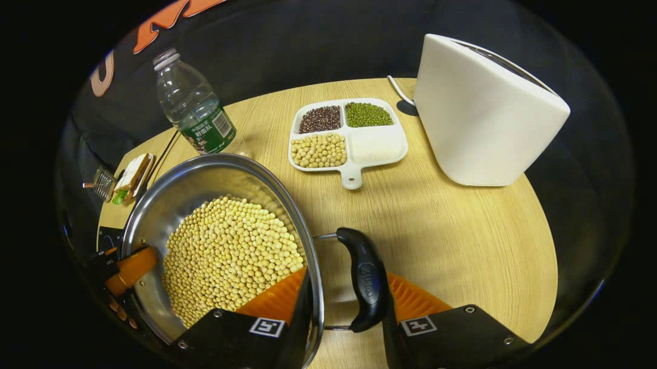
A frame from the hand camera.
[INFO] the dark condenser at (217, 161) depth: Not in frame
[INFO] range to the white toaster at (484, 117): 4.3 in
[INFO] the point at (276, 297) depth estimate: 3.7 in
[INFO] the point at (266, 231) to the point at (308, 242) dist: 3.4 in
